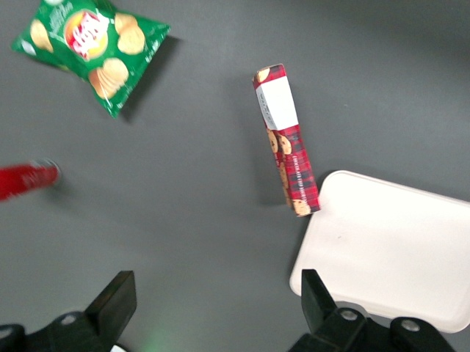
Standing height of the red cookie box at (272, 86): 0.096 m.
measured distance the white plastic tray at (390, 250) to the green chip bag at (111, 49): 0.611 m.
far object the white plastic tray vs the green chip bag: The white plastic tray.
